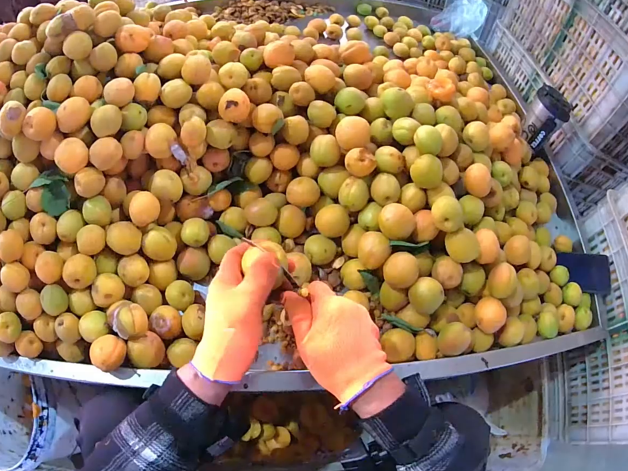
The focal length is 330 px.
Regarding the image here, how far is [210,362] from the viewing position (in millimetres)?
276

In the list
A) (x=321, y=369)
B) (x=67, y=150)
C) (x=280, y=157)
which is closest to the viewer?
(x=321, y=369)

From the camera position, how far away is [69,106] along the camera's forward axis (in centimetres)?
33.1

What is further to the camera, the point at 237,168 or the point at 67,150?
the point at 237,168

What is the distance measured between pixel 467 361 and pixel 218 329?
0.34m

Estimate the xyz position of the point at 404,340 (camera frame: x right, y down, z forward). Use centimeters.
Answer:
(12.8, 13.9, 42.8)

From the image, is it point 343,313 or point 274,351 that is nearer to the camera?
point 343,313

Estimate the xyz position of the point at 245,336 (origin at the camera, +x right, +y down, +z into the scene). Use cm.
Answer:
(-6.1, 9.3, 29.0)

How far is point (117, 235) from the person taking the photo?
0.38 m

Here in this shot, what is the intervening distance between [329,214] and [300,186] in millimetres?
58

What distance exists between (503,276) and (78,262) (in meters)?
0.59

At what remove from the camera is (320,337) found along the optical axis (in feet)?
0.98

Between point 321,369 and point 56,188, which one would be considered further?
point 56,188

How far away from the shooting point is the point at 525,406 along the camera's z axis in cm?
64.5

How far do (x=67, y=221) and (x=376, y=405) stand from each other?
0.45m

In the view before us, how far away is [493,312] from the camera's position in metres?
0.42

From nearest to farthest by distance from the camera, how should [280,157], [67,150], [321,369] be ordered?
[321,369] → [67,150] → [280,157]

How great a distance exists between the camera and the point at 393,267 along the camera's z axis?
1.417 feet

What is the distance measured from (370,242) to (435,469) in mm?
291

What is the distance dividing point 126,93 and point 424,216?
0.44 metres

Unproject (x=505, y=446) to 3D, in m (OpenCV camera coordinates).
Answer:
(0.561, 0.543, 0.663)

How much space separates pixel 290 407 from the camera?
52.3 cm

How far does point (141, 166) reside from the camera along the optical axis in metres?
0.45
